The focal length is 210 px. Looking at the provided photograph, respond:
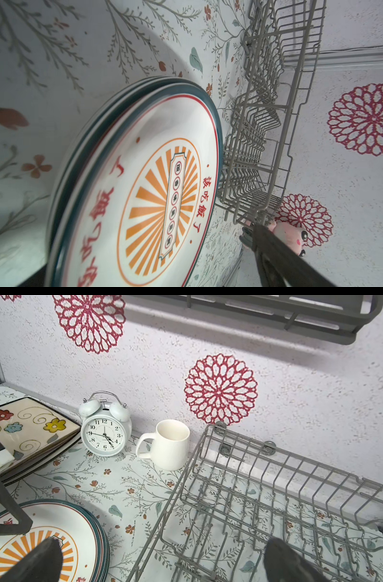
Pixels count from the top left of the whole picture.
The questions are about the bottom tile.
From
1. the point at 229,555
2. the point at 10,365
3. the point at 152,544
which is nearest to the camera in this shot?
the point at 152,544

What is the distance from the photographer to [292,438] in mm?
537

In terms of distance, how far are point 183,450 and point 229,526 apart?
0.173 metres

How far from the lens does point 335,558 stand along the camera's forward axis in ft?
1.484

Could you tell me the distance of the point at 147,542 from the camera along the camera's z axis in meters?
0.366

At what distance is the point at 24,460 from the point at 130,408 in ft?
0.983

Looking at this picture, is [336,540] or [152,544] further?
[336,540]

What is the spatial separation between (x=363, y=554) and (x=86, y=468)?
59.1cm

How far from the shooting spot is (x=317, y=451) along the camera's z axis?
0.537 m

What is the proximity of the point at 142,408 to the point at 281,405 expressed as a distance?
350mm

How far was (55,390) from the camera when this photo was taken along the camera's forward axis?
639 millimetres

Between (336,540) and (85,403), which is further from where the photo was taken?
(336,540)

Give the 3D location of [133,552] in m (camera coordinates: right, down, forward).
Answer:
(-0.101, 0.181, 0.363)

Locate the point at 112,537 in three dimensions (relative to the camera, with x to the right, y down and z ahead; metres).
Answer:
(-0.143, 0.164, 0.370)

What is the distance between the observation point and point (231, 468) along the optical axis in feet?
1.901

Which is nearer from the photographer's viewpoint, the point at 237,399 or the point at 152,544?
the point at 152,544

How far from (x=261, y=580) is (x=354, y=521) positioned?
0.288 meters

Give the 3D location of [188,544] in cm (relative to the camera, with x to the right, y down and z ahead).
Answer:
(-0.9, 17.9, 39.9)

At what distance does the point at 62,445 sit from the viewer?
45.9 cm

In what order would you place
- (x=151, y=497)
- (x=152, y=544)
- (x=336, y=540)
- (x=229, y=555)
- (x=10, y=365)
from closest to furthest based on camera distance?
(x=152, y=544) < (x=229, y=555) < (x=151, y=497) < (x=336, y=540) < (x=10, y=365)

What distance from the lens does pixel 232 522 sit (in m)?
0.457

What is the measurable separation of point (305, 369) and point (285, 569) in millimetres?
448

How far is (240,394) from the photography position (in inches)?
20.18
